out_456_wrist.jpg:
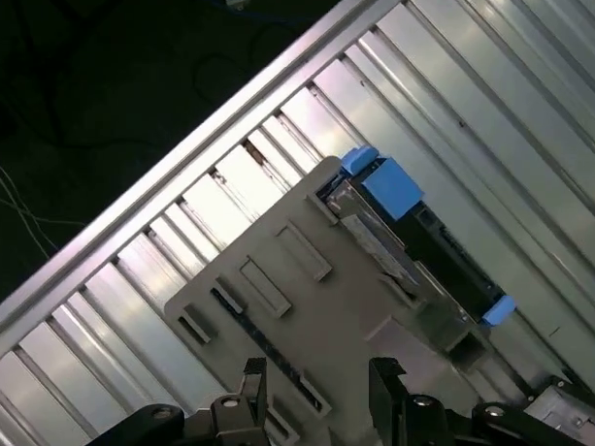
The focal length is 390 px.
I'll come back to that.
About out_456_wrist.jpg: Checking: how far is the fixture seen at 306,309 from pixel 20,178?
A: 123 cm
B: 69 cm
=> A
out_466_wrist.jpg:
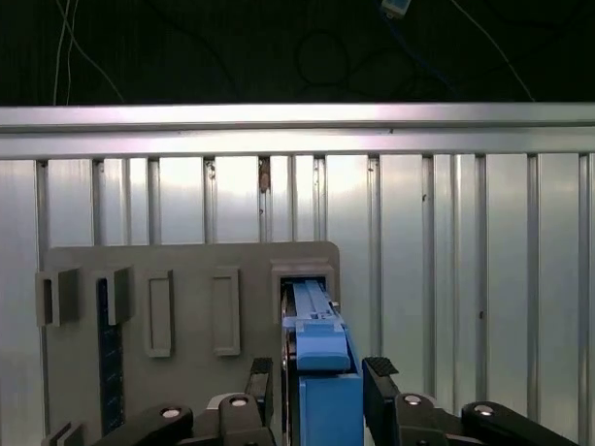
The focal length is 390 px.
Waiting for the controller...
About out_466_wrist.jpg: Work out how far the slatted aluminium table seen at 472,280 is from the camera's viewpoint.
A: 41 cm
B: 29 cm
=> B
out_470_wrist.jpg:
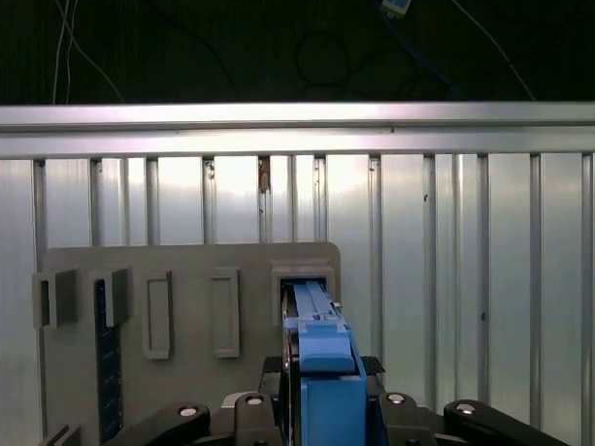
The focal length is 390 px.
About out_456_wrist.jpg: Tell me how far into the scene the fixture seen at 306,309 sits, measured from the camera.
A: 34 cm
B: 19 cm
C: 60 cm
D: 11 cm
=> A
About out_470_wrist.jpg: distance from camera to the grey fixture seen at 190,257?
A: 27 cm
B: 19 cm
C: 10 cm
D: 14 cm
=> A
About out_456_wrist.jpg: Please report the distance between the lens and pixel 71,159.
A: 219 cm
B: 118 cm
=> B
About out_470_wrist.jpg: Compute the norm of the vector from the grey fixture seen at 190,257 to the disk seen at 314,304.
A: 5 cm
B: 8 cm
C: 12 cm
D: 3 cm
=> C
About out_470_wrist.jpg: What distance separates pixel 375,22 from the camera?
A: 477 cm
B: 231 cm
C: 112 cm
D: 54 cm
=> C
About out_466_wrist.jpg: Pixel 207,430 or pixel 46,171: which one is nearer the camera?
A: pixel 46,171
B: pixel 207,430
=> B
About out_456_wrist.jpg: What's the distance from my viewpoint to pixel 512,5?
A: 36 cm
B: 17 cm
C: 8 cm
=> A
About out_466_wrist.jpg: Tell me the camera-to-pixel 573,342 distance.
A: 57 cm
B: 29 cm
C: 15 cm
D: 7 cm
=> B
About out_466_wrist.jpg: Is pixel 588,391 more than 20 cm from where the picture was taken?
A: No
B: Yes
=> B
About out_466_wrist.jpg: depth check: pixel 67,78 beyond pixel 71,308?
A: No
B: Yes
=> B
